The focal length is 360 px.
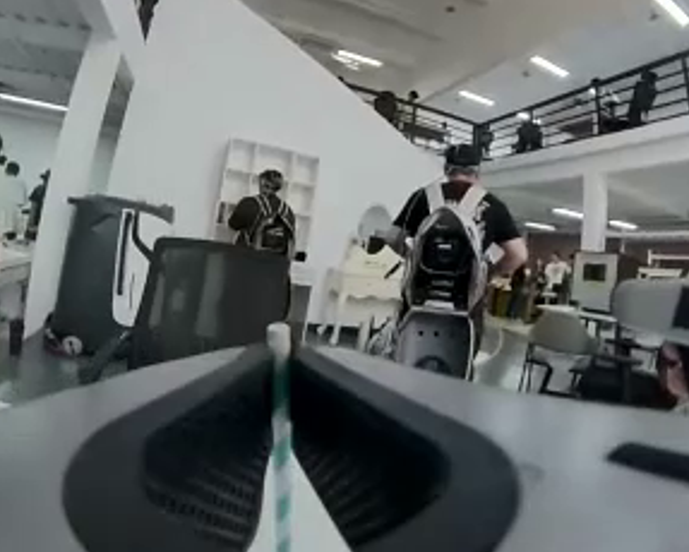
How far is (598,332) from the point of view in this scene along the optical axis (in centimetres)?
280.5

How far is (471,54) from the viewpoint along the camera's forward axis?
285.23 inches

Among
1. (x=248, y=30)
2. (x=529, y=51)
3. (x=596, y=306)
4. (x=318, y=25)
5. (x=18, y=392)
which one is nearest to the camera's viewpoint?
(x=18, y=392)

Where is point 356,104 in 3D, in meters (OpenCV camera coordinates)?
(0.199, -2.085, 4.139)

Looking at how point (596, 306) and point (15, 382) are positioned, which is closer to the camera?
point (15, 382)

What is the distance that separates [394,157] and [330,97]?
1190 mm

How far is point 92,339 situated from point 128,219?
88.1 cm

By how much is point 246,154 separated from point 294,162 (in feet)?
1.80

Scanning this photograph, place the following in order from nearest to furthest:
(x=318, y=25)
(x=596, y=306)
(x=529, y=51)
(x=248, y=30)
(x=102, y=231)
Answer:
(x=102, y=231) → (x=596, y=306) → (x=248, y=30) → (x=529, y=51) → (x=318, y=25)

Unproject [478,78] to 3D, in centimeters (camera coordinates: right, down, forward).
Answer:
(358.3, -474.8, 811.4)

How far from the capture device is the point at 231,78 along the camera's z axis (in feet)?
11.17

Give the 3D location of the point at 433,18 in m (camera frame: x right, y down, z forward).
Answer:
(2.272, -5.668, 6.865)

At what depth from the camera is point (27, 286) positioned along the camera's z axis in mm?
2570

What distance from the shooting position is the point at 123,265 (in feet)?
7.16

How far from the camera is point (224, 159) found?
11.512 feet

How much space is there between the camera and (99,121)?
93.48 inches

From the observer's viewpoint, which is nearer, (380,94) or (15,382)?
(15,382)

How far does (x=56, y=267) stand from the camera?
2379 mm

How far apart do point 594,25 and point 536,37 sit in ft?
3.71

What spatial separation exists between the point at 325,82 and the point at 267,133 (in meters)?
1.01

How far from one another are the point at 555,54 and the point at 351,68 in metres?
5.25

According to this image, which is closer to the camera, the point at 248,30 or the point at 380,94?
the point at 248,30

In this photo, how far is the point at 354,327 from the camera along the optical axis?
4.40 meters
